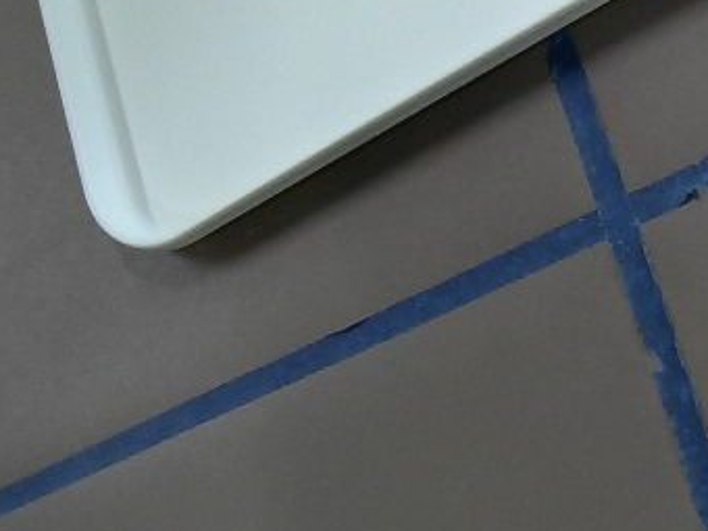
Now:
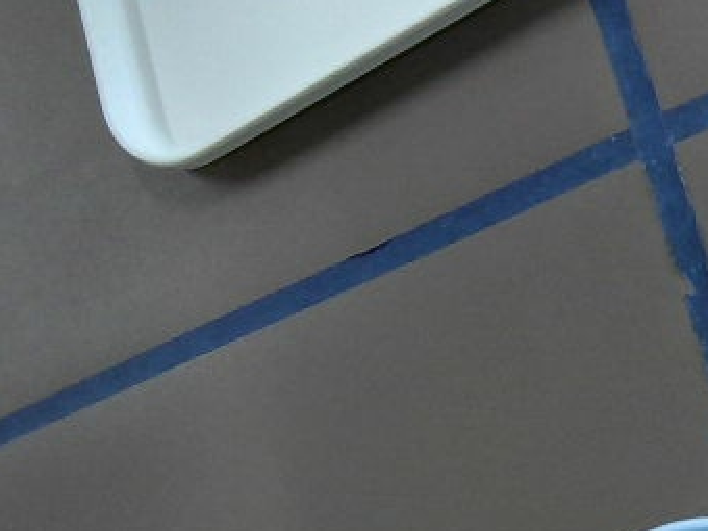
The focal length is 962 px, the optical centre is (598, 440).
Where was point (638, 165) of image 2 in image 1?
[605, 245]
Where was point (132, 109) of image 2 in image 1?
[113, 190]
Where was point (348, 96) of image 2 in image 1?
[324, 178]
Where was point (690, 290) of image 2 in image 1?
[658, 367]
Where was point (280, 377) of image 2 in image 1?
[261, 454]
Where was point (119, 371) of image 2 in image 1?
[104, 448]
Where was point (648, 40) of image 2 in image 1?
[612, 124]
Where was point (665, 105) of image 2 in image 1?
[630, 187]
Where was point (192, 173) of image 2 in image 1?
[173, 254]
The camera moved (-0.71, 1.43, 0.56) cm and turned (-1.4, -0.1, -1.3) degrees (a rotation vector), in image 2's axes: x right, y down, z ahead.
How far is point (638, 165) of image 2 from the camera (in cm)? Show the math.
In image 1: (605, 245)
Lens distortion: small
With the camera's turn undone = (605, 245) rotated by (1.4, 0.1, 1.3) degrees = (611, 221)
Shift in y = 221 - 165 = 56 px
Pixels from centre = 221 - 440 = -219 px
Depth = (focal length * move down - pixels from centre * move ahead) / shift = (962 * 1.43 - (-219) * 0.56) / 56 = (1375.66 - (-122.64)) / 56 = 1498.3 / 56 = 26.8 cm
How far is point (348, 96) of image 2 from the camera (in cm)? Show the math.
In image 1: (324, 178)
Lens distortion: small
With the camera's turn undone = (324, 178) rotated by (1.4, 0.1, 1.3) degrees = (330, 147)
Shift in y = 147 - 96 = 51 px
Pixels from centre = 147 - 440 = -293 px
Depth = (focal length * move down - pixels from centre * move ahead) / shift = (962 * 1.43 - (-293) * 0.56) / 51 = (1375.66 - (-164.08)) / 51 = 1539.74 / 51 = 30.2 cm
